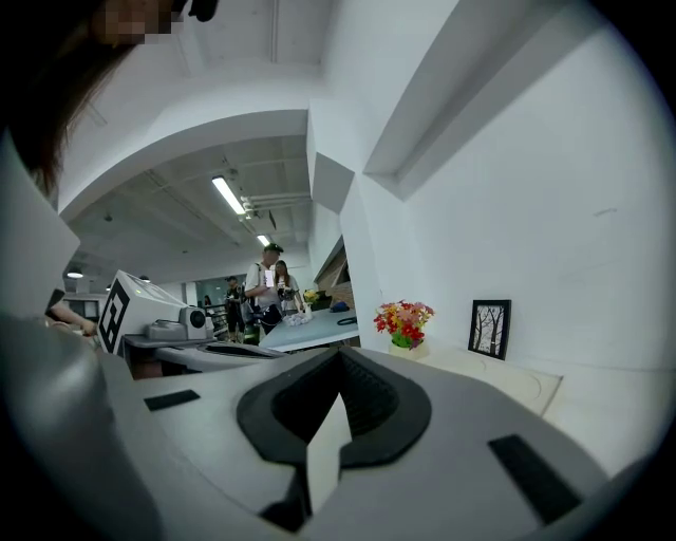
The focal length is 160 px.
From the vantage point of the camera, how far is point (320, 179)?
778mm

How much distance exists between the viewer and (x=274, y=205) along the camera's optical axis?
9.498 feet

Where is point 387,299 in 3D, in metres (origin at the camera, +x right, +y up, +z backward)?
(0.170, -0.110, -0.567)

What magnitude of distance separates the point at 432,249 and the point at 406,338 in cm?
34.4

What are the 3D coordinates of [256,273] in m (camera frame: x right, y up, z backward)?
(-0.873, -0.037, -1.530)

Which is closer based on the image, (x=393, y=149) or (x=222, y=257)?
(x=393, y=149)

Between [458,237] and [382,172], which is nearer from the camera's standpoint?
[458,237]

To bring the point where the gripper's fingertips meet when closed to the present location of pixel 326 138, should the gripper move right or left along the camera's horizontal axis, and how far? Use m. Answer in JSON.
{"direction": "left", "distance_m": 0.060}

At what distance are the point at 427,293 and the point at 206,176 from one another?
3.732 meters

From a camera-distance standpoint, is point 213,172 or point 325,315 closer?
point 325,315

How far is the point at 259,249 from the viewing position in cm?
512.7

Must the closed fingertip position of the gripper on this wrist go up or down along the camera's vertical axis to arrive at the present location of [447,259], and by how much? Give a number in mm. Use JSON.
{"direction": "up", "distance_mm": 87}

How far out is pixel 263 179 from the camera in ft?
8.566

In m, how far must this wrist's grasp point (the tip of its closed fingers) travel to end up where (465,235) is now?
0.494

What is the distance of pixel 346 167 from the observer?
2.057ft

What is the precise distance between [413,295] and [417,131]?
60.6 centimetres

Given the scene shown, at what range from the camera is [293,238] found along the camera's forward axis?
17.320 feet

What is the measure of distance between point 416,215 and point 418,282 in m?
0.272

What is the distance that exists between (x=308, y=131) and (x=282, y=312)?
1.665 metres

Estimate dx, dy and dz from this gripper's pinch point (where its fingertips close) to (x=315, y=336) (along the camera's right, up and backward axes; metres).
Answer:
(-0.157, -0.378, -0.865)

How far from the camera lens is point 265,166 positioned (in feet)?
7.624

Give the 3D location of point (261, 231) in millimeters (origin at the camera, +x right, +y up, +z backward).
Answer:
(-2164, 1028, -4020)

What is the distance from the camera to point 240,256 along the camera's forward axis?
4.955 metres

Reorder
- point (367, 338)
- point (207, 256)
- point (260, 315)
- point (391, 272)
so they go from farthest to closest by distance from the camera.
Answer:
point (207, 256) → point (260, 315) → point (367, 338) → point (391, 272)

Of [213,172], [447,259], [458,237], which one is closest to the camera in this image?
[458,237]

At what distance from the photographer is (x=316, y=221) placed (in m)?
2.719

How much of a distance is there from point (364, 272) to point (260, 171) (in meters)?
2.899
